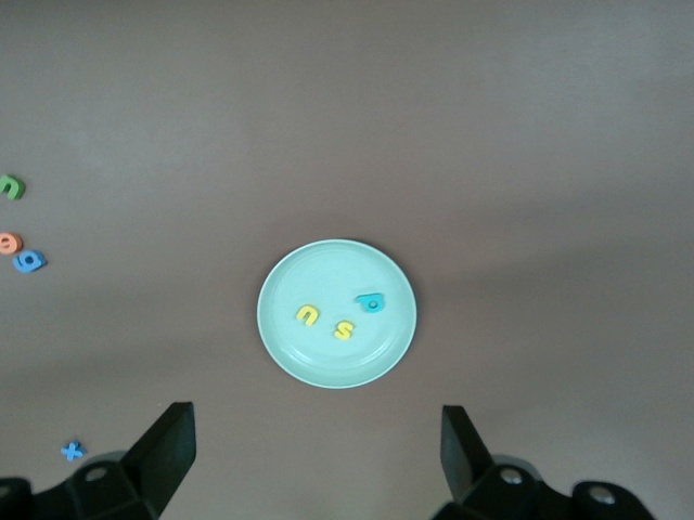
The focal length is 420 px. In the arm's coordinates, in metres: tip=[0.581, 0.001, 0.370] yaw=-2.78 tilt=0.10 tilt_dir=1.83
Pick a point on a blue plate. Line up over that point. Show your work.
Blue plate: pixel (336, 302)
Spot straight below the gripper: (340, 248)
Error right in the image ≈ -0.006 m
Error up in the image ≈ -0.073 m
Image right, in the arm's axes = (cos(yaw), sin(yaw)) = (cos(-2.78), sin(-2.78)) = (-0.935, -0.354)
Image up, in the arm's axes = (-sin(yaw), cos(yaw)) = (0.354, -0.935)
Move = error right * image right + error up * image up = -0.006 * (-0.935, -0.354) + (-0.073) * (0.354, -0.935) = (-0.020, 0.070) m
Target = tip + move = (0.581, 0.001) + (-0.020, 0.070) = (0.561, 0.071) m
Length of the move = sqrt((-0.020)^2 + 0.070^2) = 0.073 m
Already lined up (within 0.02 m)? 0.073 >= 0.02, so no
